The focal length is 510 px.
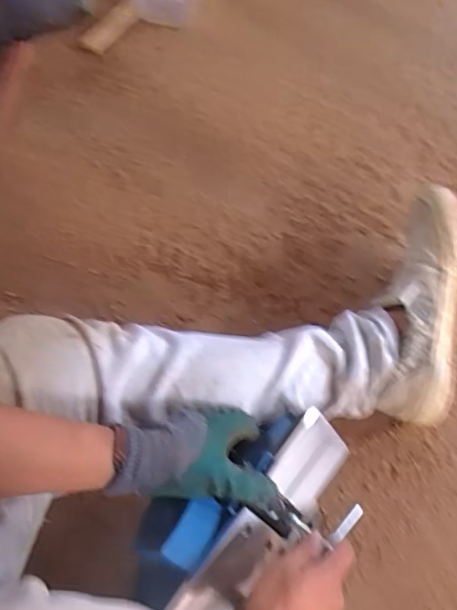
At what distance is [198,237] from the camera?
0.766m

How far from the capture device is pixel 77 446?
406 mm

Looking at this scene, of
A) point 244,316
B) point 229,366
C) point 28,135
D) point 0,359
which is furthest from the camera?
point 28,135

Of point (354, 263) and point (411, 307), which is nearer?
point (411, 307)

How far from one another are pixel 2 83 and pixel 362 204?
1.894ft

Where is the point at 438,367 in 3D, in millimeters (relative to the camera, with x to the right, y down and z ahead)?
(238, 76, 562)

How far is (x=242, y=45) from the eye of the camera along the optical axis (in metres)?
0.918

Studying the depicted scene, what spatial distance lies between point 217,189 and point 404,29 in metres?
0.405

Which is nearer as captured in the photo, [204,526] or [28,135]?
[204,526]

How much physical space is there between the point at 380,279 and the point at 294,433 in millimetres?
296

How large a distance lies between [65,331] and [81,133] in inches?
17.99

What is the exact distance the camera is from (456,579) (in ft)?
1.637

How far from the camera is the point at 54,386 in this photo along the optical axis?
0.472 m

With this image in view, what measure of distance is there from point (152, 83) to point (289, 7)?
0.253 metres

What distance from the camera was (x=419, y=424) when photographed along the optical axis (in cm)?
58.5

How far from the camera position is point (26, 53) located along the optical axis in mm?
948

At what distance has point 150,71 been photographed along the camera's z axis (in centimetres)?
91.7

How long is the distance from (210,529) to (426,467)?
0.281m

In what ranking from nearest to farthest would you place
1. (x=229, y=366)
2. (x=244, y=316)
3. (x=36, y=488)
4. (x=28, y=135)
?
(x=36, y=488) → (x=229, y=366) → (x=244, y=316) → (x=28, y=135)

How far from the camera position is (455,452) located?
572mm

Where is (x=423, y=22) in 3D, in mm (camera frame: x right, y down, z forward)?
(309, -404, 920)

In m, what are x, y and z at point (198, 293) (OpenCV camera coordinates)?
(-0.036, -0.001, 0.728)
